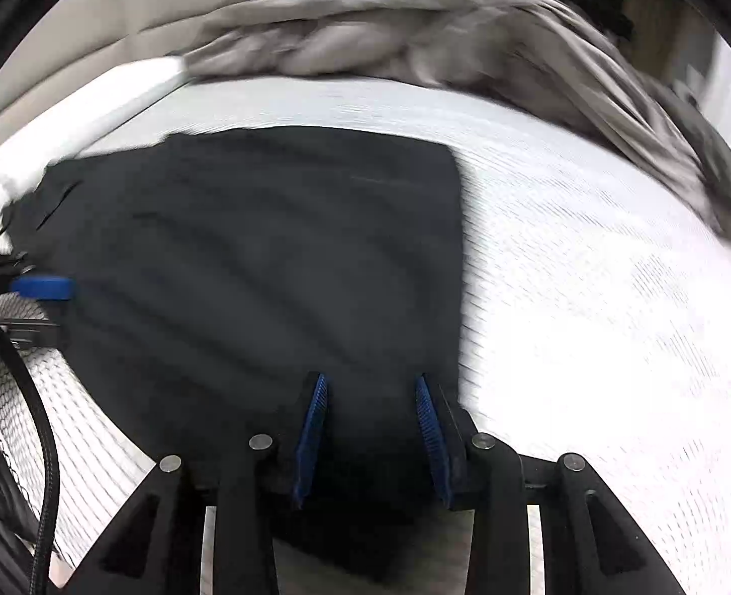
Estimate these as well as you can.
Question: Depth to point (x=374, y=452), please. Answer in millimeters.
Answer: 112 millimeters

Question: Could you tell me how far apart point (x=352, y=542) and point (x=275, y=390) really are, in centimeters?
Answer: 7.0 centimeters

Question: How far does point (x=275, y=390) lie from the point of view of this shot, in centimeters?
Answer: 12.2 centimeters

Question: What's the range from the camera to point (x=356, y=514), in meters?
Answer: 0.098 meters

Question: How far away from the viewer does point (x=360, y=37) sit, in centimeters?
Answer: 40.6 centimeters

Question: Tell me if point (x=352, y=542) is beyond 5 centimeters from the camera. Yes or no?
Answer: yes

